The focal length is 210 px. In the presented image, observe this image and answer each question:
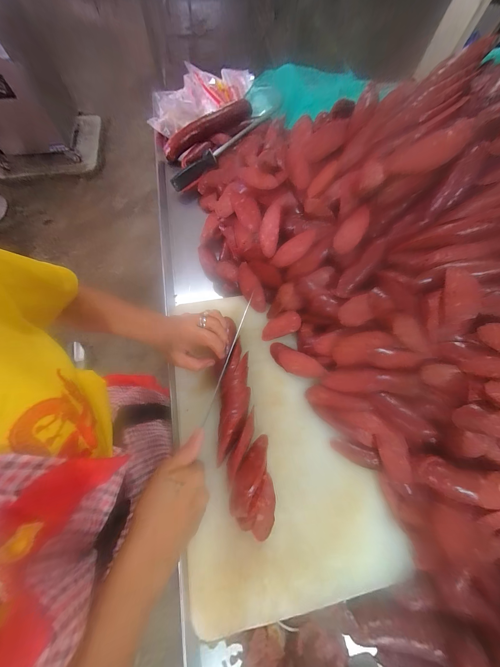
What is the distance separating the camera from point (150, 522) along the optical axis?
8.08 inches

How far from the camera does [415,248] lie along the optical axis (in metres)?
0.286

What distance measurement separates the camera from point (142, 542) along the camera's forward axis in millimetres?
195

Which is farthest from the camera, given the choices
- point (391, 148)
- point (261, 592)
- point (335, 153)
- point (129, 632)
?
point (335, 153)

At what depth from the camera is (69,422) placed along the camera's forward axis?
0.161m

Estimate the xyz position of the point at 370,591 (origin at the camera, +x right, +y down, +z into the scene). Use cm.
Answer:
(15.2, 32.5, 26.7)

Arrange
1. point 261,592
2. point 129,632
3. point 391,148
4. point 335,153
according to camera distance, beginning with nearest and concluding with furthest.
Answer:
point 129,632 → point 261,592 → point 391,148 → point 335,153

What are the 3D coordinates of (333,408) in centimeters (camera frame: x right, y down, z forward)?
(12.5, 11.3, 31.9)

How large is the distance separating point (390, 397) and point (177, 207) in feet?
2.023

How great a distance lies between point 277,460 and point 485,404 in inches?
10.47

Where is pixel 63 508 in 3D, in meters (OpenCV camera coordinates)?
(-0.142, 0.134, 0.162)

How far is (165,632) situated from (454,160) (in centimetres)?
162.6

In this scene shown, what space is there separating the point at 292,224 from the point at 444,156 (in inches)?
8.04

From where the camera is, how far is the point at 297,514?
0.287 meters

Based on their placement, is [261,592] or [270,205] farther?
[270,205]

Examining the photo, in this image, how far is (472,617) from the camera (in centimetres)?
24.7

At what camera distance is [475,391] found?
0.258 metres

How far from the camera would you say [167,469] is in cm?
23.7

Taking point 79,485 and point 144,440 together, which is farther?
point 144,440

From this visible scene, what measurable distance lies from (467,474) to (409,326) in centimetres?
19.0

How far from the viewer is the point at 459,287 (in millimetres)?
258

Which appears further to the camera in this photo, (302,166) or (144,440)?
(302,166)

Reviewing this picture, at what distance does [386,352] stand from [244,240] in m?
0.311
